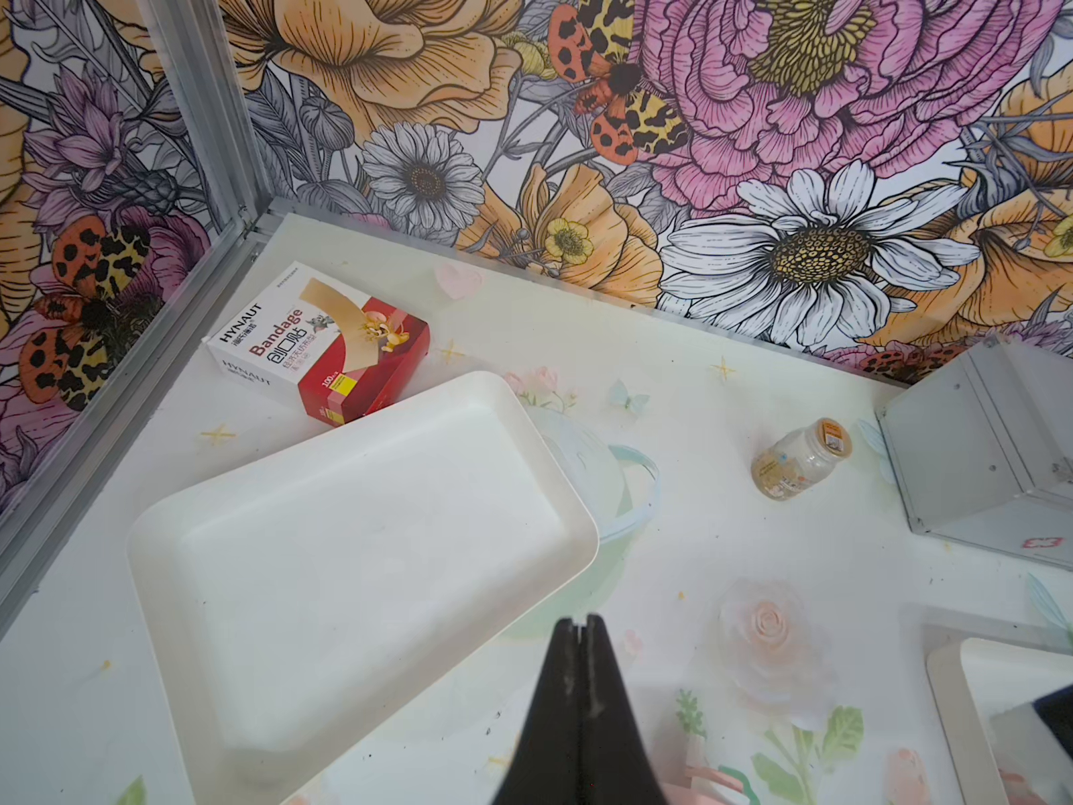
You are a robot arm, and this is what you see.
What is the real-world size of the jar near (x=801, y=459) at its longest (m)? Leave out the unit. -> 0.103
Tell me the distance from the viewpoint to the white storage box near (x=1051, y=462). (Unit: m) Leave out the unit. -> 0.406
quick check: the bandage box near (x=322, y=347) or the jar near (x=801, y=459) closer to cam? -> bandage box
